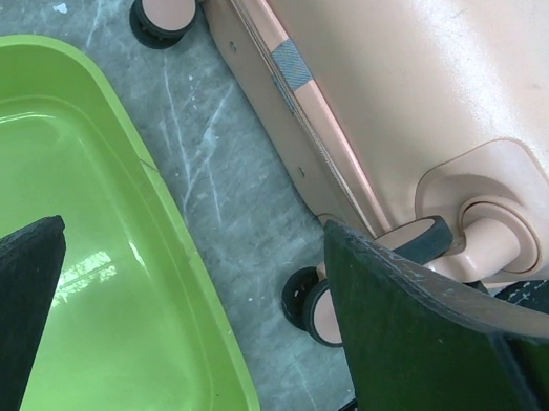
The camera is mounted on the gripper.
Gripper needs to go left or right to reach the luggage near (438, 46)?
Pretty sure it's right.

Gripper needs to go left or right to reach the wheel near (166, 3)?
Pretty sure it's left.

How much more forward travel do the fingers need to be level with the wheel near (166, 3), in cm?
About 27.6 cm.

